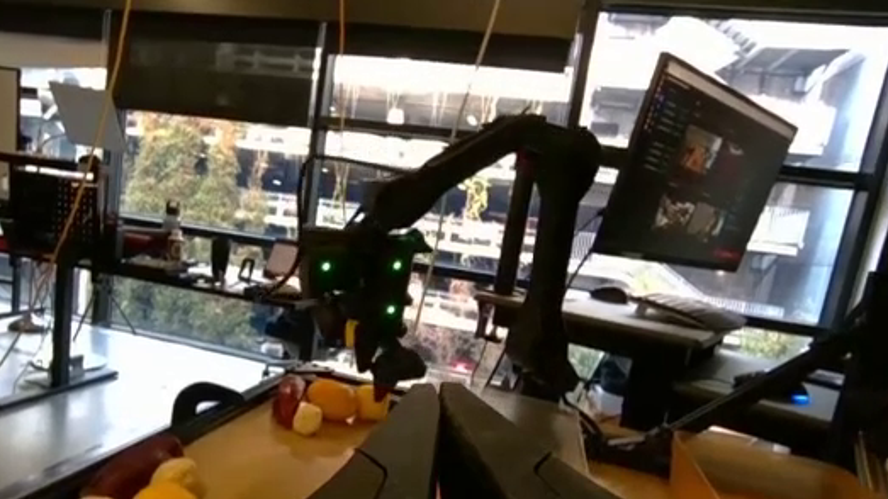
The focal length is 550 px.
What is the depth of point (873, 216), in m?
2.807
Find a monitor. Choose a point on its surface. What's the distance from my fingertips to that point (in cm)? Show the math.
Where the fingertips would meet: at (439, 407), depth ≈ 11.0 cm
Monitor: at (710, 143), depth ≈ 106.5 cm
Ahead = object depth − fingertip depth = 106.5 − 11.0 = 95.5 cm
Right of the fingertips ≈ 61.8 cm
Down from the fingertips ≈ -34.7 cm
Distance = √(ahead² + right² + down²) = √(95.5² + 61.8² + (-34.7)²) = 118.9 cm
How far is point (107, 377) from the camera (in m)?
3.158
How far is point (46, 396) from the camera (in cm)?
276.7
